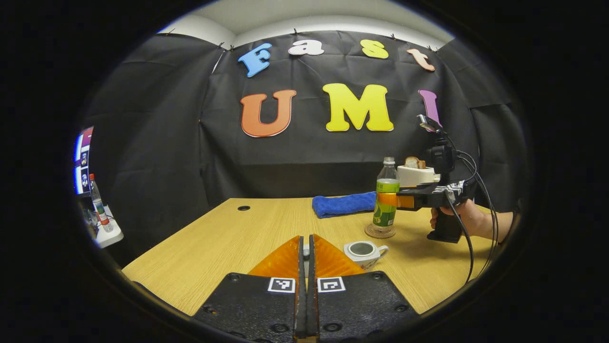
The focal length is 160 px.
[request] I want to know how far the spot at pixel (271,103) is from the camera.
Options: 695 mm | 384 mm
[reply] 695 mm
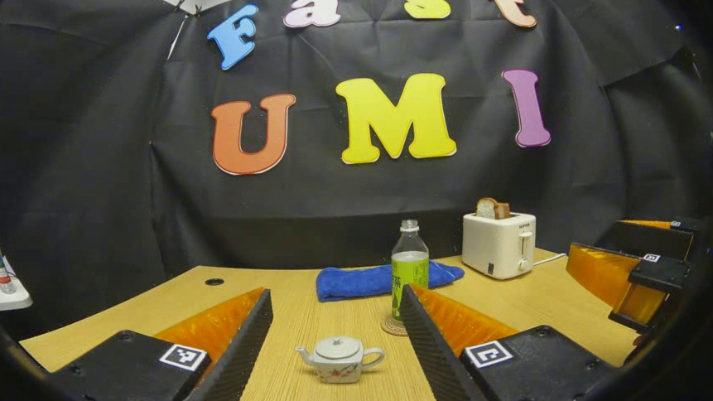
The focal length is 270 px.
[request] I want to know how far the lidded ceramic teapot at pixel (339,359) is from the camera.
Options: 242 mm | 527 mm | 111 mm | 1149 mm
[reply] 242 mm
